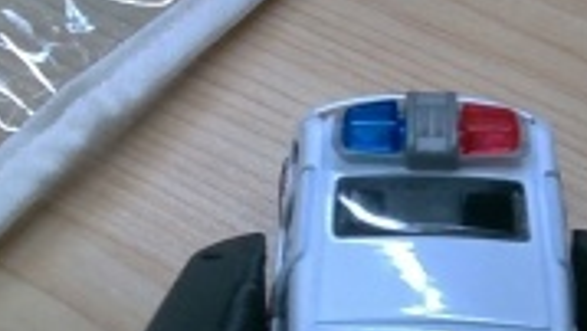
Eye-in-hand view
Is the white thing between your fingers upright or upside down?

Upright

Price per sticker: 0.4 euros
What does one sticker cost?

0.4 euros

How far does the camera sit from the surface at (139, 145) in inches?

5.4 inches

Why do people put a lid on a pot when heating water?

A lid traps heat, so the water boils sooner.

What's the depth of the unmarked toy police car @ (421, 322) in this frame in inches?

2.9 inches

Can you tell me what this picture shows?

A white toy police car with a blue and red light bar sits between two black gripper fingers on a wood-grain surface, with a clear plastic item with a pale edge at the upper left.

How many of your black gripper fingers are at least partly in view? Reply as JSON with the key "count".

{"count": 2}

